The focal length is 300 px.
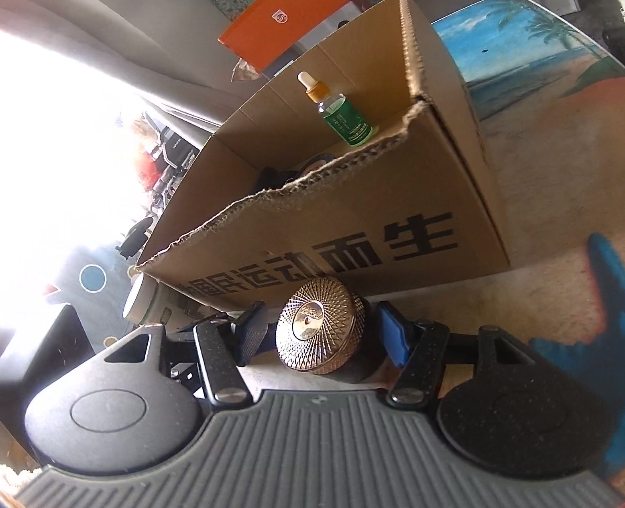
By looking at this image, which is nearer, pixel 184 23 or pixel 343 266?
pixel 343 266

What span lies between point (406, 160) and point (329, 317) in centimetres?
7.7

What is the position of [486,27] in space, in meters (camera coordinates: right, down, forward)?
(0.230, -0.297, 0.261)

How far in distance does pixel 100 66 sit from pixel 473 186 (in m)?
1.63

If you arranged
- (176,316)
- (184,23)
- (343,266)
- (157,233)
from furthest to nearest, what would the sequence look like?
(184,23) > (157,233) > (176,316) > (343,266)

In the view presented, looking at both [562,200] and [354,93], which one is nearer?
[562,200]

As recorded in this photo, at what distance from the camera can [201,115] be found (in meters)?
1.25

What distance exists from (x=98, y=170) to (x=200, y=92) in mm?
1451

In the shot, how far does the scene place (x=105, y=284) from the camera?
1950 millimetres

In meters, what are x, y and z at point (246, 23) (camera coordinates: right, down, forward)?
(-0.237, -0.798, 0.803)

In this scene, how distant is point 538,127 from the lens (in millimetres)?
162

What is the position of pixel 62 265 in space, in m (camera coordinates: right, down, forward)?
(-1.916, 0.120, 1.712)

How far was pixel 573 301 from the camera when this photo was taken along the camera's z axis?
107 millimetres

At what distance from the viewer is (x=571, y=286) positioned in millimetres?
111

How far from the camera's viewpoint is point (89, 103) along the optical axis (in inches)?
66.76

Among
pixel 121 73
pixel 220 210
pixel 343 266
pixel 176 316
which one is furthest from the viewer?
pixel 121 73

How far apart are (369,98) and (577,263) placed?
263 millimetres

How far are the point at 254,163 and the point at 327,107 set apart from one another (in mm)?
172

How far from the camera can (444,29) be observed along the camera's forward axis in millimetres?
332

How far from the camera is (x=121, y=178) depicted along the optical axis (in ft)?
6.88

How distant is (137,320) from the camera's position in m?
0.26

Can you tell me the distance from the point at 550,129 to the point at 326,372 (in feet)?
0.72

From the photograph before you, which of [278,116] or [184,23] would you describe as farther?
[184,23]
